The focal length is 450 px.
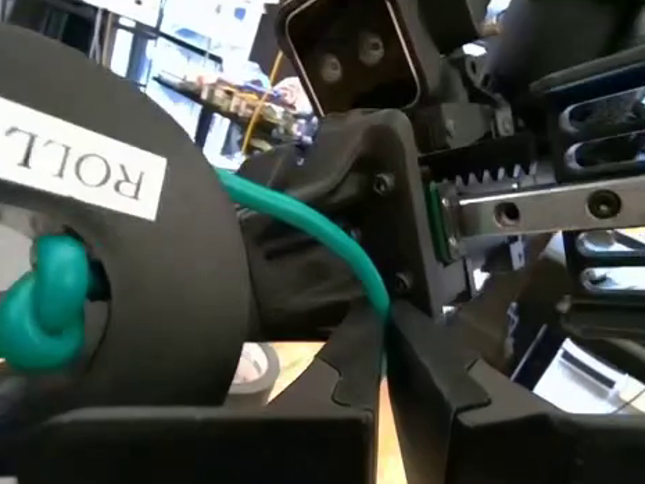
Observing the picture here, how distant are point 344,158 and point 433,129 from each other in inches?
1.44

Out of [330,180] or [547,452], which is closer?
[547,452]

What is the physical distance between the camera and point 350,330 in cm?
8.5

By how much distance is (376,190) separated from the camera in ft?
0.36

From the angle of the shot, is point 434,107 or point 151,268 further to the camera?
point 434,107

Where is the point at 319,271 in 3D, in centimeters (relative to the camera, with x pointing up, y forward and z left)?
(-0.7, 10.9, 0.1)

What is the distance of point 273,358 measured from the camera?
18.25 inches

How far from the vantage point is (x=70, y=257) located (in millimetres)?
76

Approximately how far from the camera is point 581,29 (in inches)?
6.02

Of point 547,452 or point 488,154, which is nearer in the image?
point 547,452

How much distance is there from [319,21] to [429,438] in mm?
132

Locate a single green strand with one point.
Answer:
[372,279]

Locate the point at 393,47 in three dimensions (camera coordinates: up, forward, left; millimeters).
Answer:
(60, 139, -22)

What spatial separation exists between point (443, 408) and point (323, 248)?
2.24 inches

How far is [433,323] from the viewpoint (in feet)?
0.29

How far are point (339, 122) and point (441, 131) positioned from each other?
0.103ft

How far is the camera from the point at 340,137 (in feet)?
0.38

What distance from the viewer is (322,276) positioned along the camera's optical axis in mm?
109
